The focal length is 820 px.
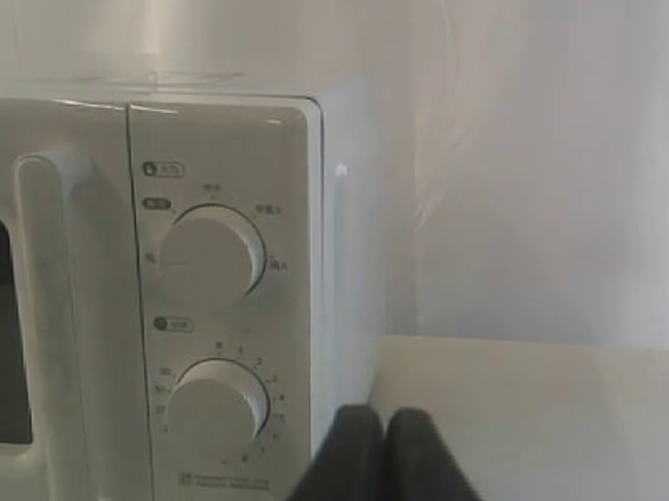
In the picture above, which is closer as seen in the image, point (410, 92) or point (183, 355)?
point (183, 355)

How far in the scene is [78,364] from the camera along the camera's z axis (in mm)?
386

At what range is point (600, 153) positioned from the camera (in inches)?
28.36

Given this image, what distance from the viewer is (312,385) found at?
1.266ft

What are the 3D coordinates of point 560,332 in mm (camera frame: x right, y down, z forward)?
(214, 78, 765)

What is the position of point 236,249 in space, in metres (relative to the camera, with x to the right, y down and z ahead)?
(-0.042, 0.000, 0.353)

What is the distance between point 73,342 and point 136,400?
0.04 meters

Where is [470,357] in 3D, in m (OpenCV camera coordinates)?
(0.117, 0.092, 0.699)

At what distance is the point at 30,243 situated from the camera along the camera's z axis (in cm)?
35.1

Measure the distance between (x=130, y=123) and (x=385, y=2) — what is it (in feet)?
1.44

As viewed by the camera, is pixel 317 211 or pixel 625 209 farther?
pixel 625 209

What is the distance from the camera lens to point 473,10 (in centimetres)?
72.2

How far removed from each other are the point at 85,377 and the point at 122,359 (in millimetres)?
19

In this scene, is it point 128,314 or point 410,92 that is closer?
point 128,314

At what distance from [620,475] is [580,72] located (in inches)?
14.22

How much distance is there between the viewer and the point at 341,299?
0.45 metres

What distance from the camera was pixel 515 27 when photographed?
0.72 metres

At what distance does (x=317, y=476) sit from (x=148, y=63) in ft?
2.46

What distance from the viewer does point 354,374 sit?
0.53 metres

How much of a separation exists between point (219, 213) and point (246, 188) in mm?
16

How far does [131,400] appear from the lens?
0.40 m
